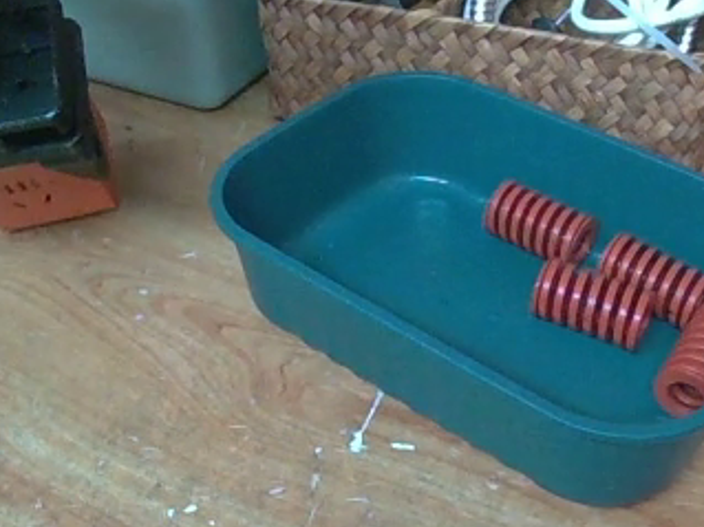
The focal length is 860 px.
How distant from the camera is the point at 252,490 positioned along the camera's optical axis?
0.343 meters

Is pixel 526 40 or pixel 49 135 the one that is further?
pixel 526 40

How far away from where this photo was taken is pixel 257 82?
57.8cm

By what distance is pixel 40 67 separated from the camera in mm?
351

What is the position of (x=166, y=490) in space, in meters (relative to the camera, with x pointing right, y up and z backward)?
(-0.072, -0.090, -0.346)

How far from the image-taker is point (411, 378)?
13.41 inches

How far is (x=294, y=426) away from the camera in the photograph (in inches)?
14.40

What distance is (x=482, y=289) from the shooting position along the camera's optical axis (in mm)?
418

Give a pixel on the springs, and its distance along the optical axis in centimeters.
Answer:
(625,287), 37.6 centimeters

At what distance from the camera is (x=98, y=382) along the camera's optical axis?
0.392 meters

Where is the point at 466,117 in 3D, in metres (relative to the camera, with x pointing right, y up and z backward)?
(0.060, 0.076, -0.448)

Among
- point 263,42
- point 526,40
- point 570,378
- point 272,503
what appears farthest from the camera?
point 263,42

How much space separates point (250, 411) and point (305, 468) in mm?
40

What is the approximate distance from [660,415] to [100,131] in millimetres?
303

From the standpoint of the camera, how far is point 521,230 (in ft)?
1.403

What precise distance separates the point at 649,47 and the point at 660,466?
0.221m

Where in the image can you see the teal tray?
[327, 259]

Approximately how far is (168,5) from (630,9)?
252 mm

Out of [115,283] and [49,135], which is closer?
[49,135]
